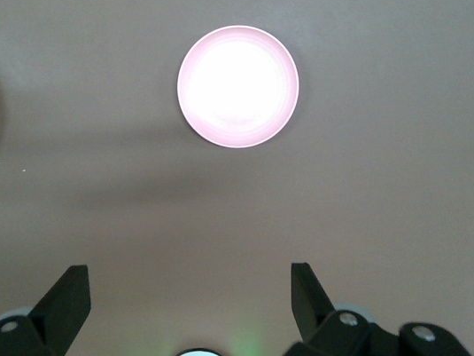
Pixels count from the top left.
Looking down from my wrist, is the pink plate near 237,81 off to my left? True or false? False
what depth is the pink plate near 237,81 at 56.6 cm
In the wrist camera, up or down from the end effector centerline, how far is the pink plate near 237,81? Up by 11.6 cm
